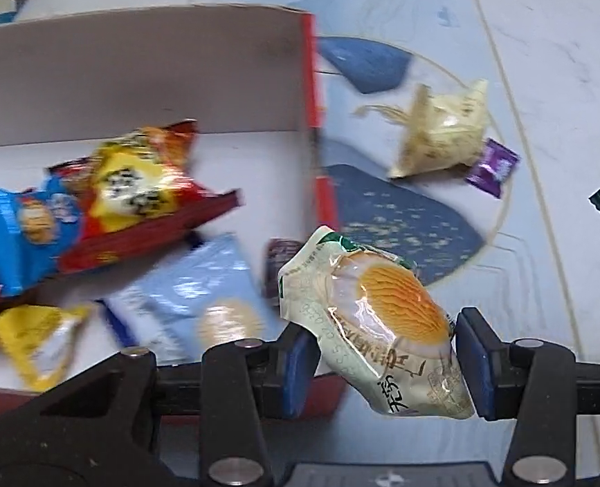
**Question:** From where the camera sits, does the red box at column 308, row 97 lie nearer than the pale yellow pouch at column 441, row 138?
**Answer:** Yes

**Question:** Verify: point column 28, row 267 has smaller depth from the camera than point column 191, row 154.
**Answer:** Yes

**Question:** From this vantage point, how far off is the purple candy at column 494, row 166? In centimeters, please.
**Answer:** It's about 35.0 centimeters away.

